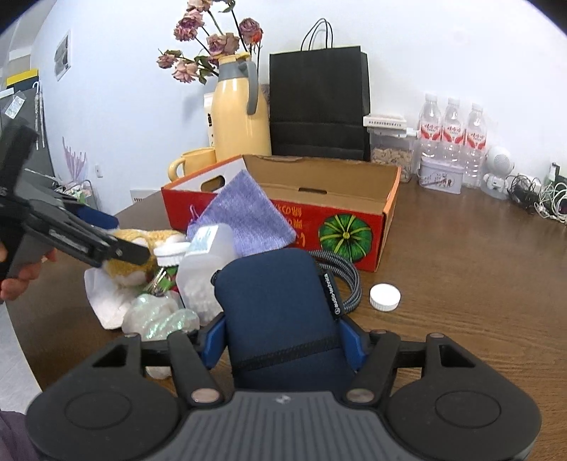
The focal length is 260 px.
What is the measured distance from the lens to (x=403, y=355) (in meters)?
0.084

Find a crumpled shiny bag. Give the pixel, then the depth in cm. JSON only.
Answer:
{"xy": [160, 319], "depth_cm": 17.4}

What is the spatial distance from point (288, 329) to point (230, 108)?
0.553m

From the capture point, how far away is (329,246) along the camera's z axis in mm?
287

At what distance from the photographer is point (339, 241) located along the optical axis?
0.277m

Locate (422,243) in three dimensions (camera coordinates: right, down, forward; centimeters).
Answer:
(19.0, -1.8, 32.8)

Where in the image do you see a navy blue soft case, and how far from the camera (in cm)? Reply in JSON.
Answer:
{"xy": [276, 305], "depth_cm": 12.6}

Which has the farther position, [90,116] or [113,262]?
[90,116]

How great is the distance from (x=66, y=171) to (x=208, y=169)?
2099mm

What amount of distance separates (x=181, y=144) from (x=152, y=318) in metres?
0.986

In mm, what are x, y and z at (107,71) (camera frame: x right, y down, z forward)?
(-940, -980, 892)

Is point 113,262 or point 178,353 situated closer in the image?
point 178,353

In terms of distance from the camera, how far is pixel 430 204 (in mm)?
447

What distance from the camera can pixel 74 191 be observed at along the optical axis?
1319 mm

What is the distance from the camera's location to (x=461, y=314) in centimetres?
21.3

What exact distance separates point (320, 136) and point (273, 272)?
570mm

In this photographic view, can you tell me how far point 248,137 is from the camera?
21.80 inches

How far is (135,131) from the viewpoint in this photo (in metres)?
1.025

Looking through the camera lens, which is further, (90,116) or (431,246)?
(90,116)

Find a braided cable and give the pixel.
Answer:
(346, 277)

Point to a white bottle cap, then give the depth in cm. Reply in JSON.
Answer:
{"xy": [385, 297], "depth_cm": 23.4}
